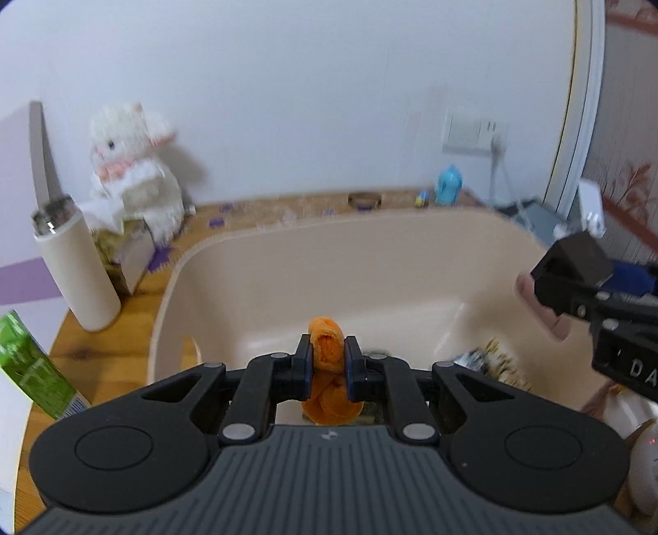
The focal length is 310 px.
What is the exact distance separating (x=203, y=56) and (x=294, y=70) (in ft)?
0.506

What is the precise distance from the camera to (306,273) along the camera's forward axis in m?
0.266

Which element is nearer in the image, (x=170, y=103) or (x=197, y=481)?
(x=197, y=481)

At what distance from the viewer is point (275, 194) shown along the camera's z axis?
563mm

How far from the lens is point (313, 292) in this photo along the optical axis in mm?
280

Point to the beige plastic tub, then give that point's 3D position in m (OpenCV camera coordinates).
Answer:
(329,230), at (-0.001, -0.030, 0.249)

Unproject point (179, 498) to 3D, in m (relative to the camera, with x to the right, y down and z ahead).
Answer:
(-0.026, 0.040, 0.037)

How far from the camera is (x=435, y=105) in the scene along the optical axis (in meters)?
0.513

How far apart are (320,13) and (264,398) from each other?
0.536m

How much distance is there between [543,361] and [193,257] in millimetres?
311

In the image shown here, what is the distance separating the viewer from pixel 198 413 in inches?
2.65

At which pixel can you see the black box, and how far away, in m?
(573, 263), 0.118 m

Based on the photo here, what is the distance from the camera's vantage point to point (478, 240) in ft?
0.935

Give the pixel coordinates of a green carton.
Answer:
[29, 370]

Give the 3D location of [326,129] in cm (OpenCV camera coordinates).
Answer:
(-0.8, -24.5, 50.6)

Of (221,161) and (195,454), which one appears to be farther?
(221,161)

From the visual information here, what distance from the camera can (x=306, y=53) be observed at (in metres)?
0.414

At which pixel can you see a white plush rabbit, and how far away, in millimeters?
[131, 173], 350 millimeters

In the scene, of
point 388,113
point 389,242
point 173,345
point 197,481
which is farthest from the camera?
point 388,113

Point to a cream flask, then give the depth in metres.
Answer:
(74, 263), 0.234 metres

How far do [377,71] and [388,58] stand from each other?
0.110ft

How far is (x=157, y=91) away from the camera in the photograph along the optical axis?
38.7 cm
